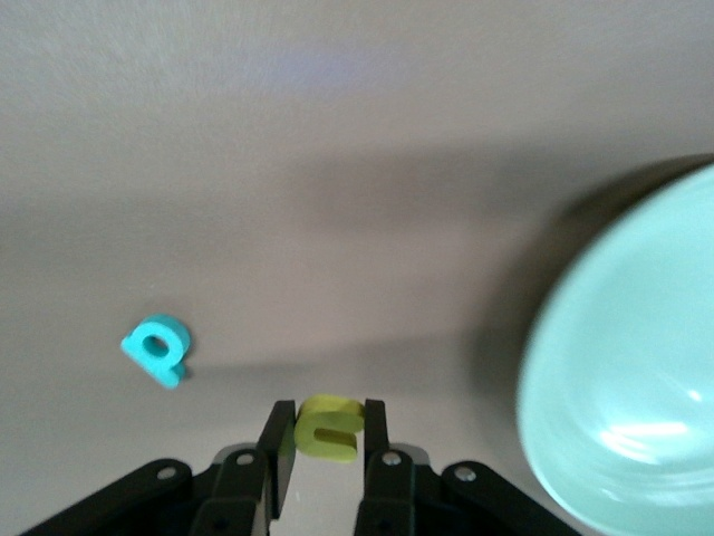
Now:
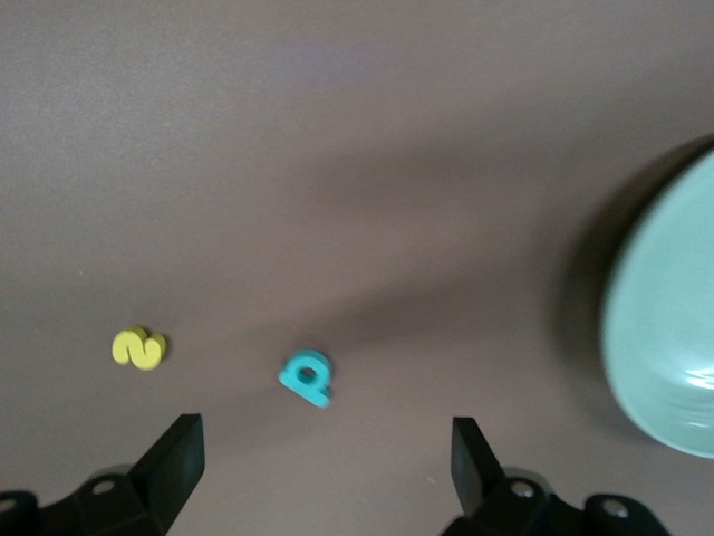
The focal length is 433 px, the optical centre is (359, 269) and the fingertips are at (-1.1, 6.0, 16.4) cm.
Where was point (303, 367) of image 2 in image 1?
[155, 336]
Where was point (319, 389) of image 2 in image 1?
[169, 366]
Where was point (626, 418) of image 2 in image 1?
[534, 471]
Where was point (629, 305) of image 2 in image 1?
[562, 345]
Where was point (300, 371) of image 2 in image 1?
[150, 339]
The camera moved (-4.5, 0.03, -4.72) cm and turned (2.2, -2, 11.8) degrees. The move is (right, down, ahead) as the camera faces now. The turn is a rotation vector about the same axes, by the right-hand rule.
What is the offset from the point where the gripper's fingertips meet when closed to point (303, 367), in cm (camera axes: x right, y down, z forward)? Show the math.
In image 1: (155, 336)
Lens distortion: small
Without the rotation = (155, 336) rotated by (-2.2, 2, -11.8) degrees = (191, 391)
Parallax in x = 191 − 303 = -112 px
Pixels from centre = 191 − 359 = -168 px
Depth = (focal length × move right − pixels from centre × move ahead) / parallax = (433 × (-4.5) − (-168) × (-4.72)) / (-112) = (-1948.5 − 792.96) / (-112) = -2741.46 / (-112) = 24.5 cm
Right of the camera = (x − centre x) × depth / focal length = (303 − 359) × 24.5 / 433 = -3.2 cm
Down from the camera = (y − centre y) × depth / focal length = (367 − 269) × 24.5 / 433 = 5.5 cm
Offset = (right, down, depth) − fingertips = (-3.2, 5.5, 24.5) − (-1.1, 6.0, 16.4) = (-2.1, -0.5, 8.1) cm
Would the fingertips close on that exact spot? no
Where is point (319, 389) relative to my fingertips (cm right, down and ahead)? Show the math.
In image 1: (169, 366)
Lens distortion: small
Without the rotation = (169, 366) rotated by (-2.2, 2, -11.8) degrees = (210, 417)
Parallax in x = 210 − 319 = -109 px
Pixels from centre = 210 − 359 = -149 px
Depth = (focal length × move right − pixels from centre × move ahead) / parallax = (433 × (-4.5) − (-149) × (-4.72)) / (-109) = (-1948.5 − 703.28) / (-109) = -2651.78 / (-109) = 24.3 cm
Right of the camera = (x − centre x) × depth / focal length = (319 − 359) × 24.3 / 433 = -2.2 cm
Down from the camera = (y − centre y) × depth / focal length = (389 − 269) × 24.3 / 433 = 6.7 cm
Offset = (right, down, depth) − fingertips = (-2.2, 6.7, 24.3) − (-1.1, 6.0, 16.4) = (-1.1, 0.7, 7.9) cm
Would the fingertips close on that exact spot? no
